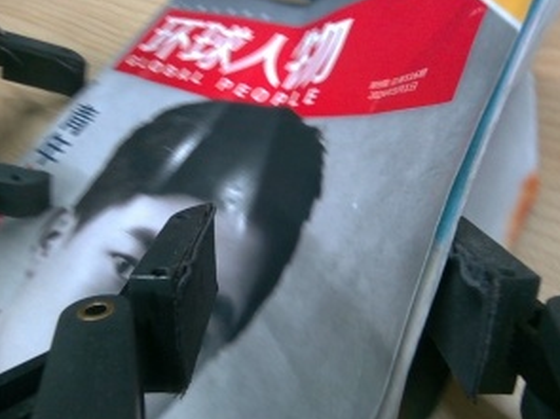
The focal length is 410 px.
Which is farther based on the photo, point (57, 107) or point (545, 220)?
point (57, 107)

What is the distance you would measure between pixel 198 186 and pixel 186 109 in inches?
1.92

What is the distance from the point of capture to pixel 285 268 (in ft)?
0.43

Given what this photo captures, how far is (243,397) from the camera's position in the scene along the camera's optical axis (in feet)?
0.39

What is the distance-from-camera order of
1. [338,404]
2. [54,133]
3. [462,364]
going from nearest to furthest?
[462,364] < [338,404] < [54,133]

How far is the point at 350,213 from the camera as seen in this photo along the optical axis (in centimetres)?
13.5

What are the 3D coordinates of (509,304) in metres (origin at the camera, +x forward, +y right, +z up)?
(0.070, 0.039, -0.016)

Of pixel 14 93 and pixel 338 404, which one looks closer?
pixel 338 404

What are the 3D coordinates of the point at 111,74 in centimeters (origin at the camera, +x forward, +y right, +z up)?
(22.9, -9.4, 7.5)

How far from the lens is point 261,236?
135 millimetres

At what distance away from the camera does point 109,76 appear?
22.9 cm

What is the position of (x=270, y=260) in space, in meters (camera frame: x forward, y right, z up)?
(0.128, -0.003, -0.016)

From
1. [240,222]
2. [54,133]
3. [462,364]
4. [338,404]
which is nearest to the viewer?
[462,364]

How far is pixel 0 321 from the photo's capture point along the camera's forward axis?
0.16 meters

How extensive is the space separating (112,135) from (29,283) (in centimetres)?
7.7

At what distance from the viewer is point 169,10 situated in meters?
0.24

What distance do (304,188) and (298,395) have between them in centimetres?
6.6

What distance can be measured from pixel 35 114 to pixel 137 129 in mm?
86

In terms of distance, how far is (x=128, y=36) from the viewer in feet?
0.80

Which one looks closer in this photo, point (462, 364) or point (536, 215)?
point (462, 364)

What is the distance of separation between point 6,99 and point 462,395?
291 millimetres

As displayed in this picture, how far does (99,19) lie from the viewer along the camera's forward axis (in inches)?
10.60
